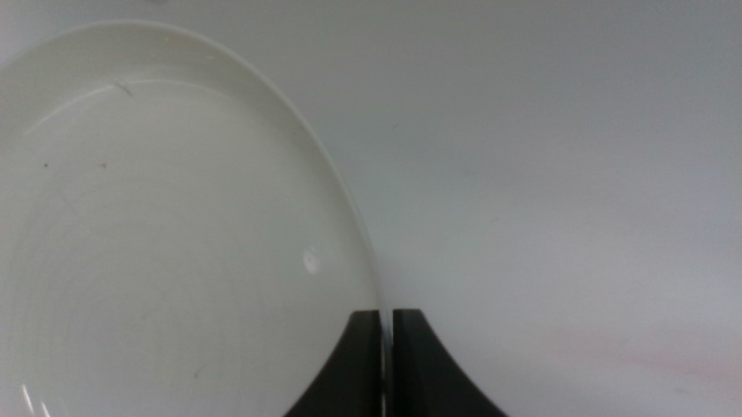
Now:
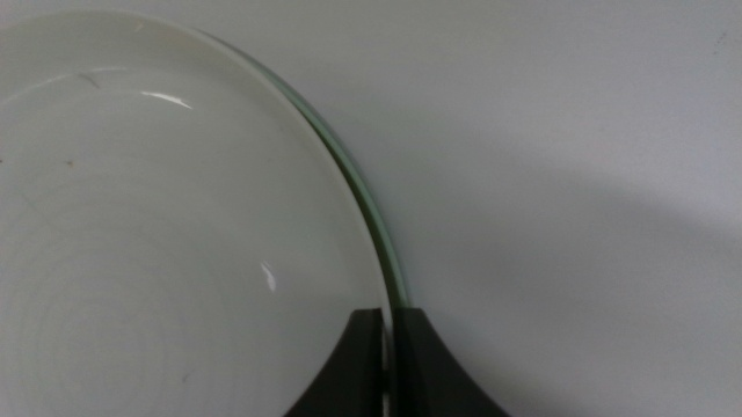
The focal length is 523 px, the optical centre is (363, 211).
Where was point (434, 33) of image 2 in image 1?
[352, 169]
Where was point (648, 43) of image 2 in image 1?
[441, 174]
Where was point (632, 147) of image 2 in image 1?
[436, 218]
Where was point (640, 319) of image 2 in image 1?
[442, 295]
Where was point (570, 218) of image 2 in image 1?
[412, 250]
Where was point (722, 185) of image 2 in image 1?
[473, 234]
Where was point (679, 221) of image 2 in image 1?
[457, 250]
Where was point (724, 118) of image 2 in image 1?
[472, 206]
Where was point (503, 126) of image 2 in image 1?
[383, 210]
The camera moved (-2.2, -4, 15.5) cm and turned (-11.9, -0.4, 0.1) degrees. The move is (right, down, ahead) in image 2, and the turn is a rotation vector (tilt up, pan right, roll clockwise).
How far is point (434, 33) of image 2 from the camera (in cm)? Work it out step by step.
Same point in image 1: (352, 169)
Lens distortion: small
With the camera's turn undone = (352, 169) rotated by (11.9, 0.4, -0.1) degrees = (355, 56)
Disparity in x = 355 − 434 = -79 px
Pixels from centre = 355 − 363 = -8 px
Depth = (focal length × move right − pixels from centre × move ahead) / disparity = (523 × (-2.2) − (-8) × 15.5) / (-79) = (-1150.6 − (-124)) / (-79) = -1026.6 / (-79) = 13.0 cm
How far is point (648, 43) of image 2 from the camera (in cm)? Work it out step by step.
Same point in image 1: (441, 174)
Lens distortion: small
With the camera's turn undone = (441, 174) rotated by (11.9, 0.4, -0.1) degrees = (448, 61)
Disparity in x = 448 − 648 = -200 px
Pixels from centre = 448 − 363 = 85 px
Depth = (focal length × move right − pixels from centre × move ahead) / disparity = (523 × (-2.2) − 85 × 15.5) / (-200) = (-1150.6 − 1317.5) / (-200) = -2468.1 / (-200) = 12.3 cm
